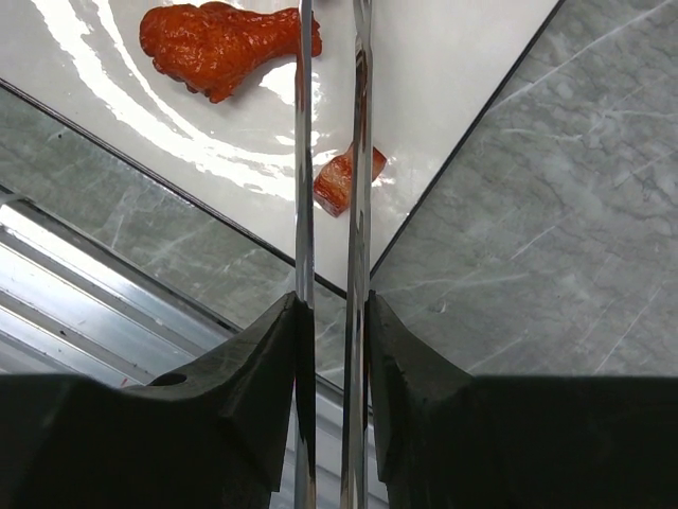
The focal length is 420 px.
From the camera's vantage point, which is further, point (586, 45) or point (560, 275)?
point (560, 275)

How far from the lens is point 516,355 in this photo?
0.253 metres

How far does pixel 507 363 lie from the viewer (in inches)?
9.99

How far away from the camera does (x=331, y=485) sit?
25.9 cm

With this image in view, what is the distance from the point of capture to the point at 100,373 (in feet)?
0.735

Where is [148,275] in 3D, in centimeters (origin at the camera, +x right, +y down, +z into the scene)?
(-10.3, 1.2, 21.6)

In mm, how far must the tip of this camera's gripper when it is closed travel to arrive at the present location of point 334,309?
84

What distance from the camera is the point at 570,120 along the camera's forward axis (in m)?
0.223

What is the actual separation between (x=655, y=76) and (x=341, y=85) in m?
0.172

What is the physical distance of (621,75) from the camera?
0.723 ft

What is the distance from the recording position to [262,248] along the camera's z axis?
0.720 ft

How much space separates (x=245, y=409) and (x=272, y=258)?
154mm

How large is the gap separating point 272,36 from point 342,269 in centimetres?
10.8

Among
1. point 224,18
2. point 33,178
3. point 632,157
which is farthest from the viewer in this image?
point 632,157

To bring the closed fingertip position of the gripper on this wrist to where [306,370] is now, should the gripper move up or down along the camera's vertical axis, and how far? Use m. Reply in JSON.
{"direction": "down", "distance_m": 0.021}

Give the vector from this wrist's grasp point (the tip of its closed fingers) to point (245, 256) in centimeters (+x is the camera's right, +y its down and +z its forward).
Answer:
(-4.8, -1.6, 7.0)

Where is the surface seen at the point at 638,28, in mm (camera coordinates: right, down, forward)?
(152, -117, 216)

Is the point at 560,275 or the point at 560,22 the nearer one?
the point at 560,22

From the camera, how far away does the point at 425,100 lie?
199mm

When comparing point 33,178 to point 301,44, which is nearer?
point 301,44

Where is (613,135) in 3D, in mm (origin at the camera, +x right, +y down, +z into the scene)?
(147, -64, 228)

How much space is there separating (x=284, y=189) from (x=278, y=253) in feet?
0.103

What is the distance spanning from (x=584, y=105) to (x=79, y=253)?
0.275m

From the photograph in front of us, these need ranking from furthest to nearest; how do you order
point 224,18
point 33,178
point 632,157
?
point 632,157, point 33,178, point 224,18

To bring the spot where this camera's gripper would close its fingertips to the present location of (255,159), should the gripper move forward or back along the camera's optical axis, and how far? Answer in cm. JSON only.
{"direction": "forward", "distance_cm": 4.8}

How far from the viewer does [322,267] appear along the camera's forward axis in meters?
0.203
